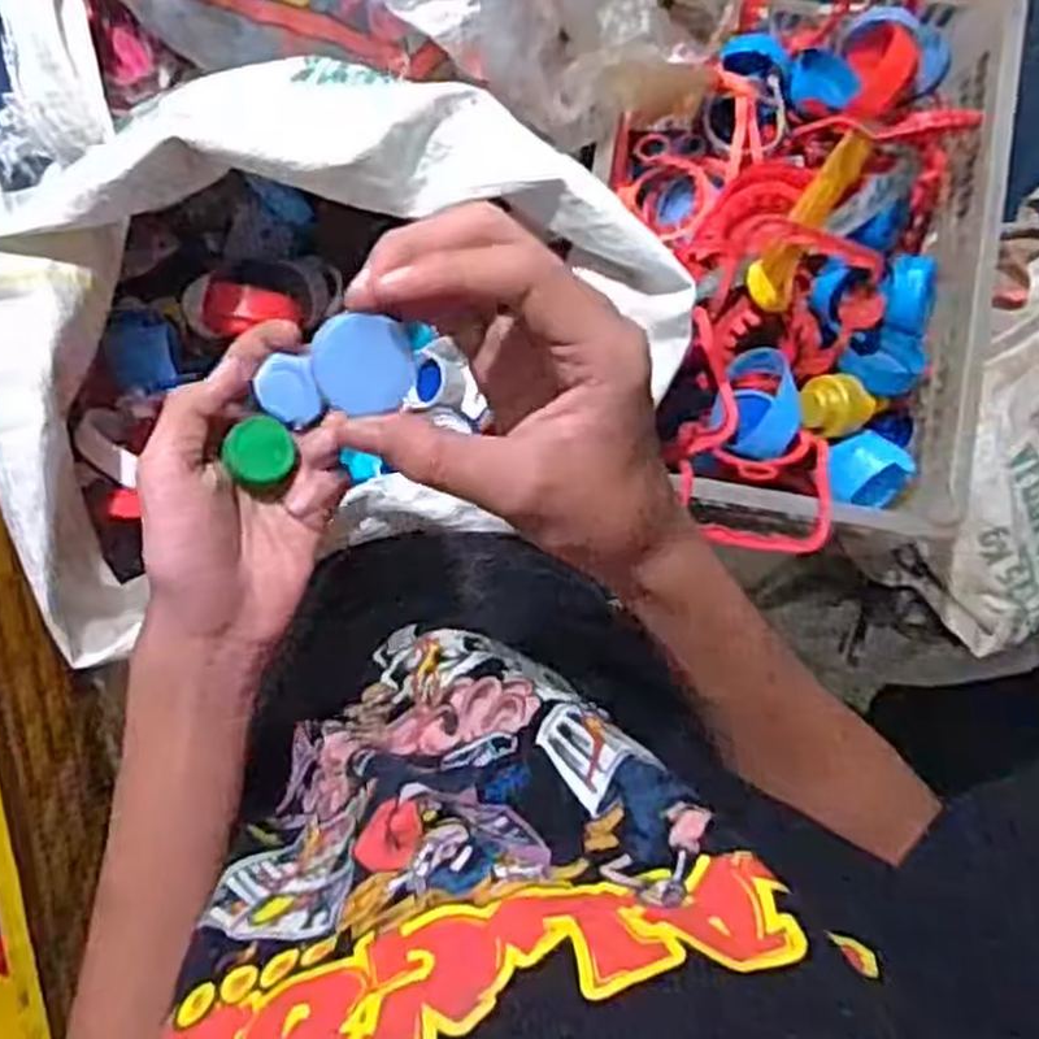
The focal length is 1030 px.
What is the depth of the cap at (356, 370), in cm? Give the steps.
Endpoints: (310, 364), (415, 364)
Physical size: about 3.2 cm
Size in the image = 415 - 310 = 105 px
Depth = focal length * physical size / size in the image = 1030 * 3.2 / 105 = 31.4 cm
